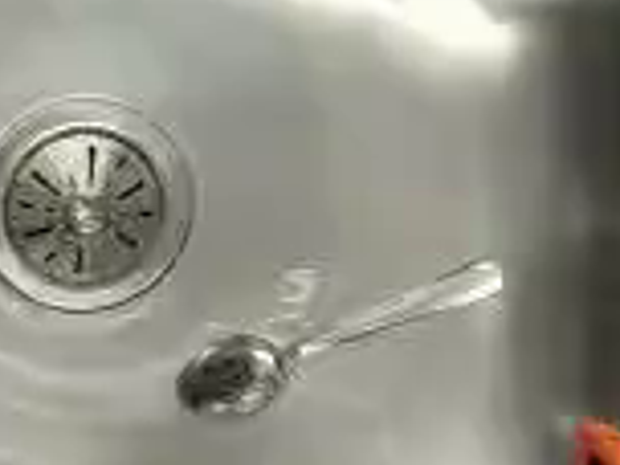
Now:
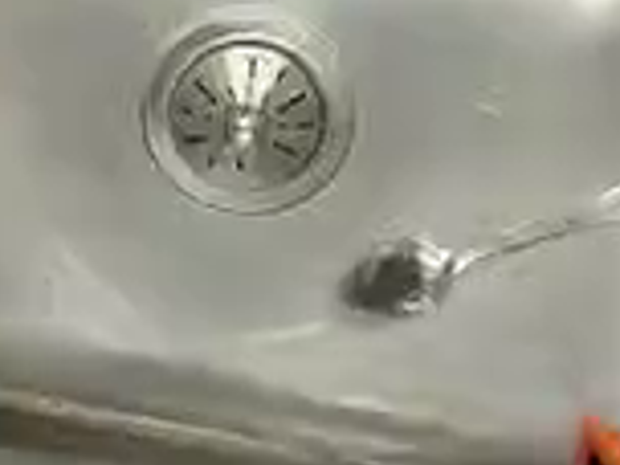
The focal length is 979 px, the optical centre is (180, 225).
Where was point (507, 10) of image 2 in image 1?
[344, 91]
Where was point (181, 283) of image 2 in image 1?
[14, 390]
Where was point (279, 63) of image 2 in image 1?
[117, 151]
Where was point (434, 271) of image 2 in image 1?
[268, 366]
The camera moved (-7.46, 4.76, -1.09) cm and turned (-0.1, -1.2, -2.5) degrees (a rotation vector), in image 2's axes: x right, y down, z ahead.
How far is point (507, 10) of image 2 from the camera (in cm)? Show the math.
Match in image 1: (344, 91)
Lens distortion: small
With the camera's turn undone = (344, 91) rotated by (0.1, 1.2, 2.5) degrees = (371, 97)
Parallax in x = 371 − 507 = -136 px
Pixels from centre = 371 − 180 = 191 px
Depth = (focal length × move right − pixels from centre × move ahead) / parallax = (979 × (-7.46) − 191 × (-1.09)) / (-136) = (-7303.34 − (-208.19)) / (-136) = -7095.15 / (-136) = 52.2 cm
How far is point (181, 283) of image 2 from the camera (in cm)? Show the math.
Match in image 1: (14, 390)
Lens distortion: small
With the camera's turn undone = (14, 390) rotated by (0.1, 1.2, 2.5) degrees = (28, 381)
Parallax in x = 28 − 181 = -153 px
Pixels from centre = 28 − 180 = -152 px
Depth = (focal length × move right − pixels from centre × move ahead) / parallax = (979 × (-7.46) − (-152) × (-1.09)) / (-153) = (-7303.34 − 165.68) / (-153) = -7469.02 / (-153) = 48.8 cm
